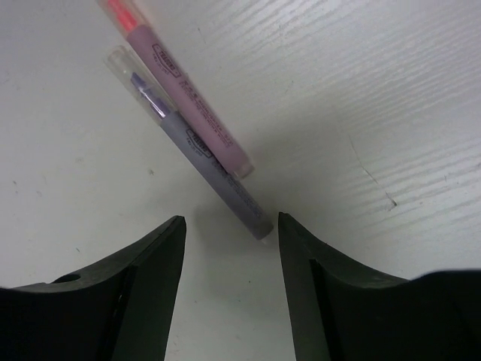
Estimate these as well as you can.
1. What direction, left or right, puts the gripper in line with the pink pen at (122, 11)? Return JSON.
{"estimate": "left"}
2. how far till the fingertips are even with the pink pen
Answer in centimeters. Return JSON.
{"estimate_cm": 6.1}
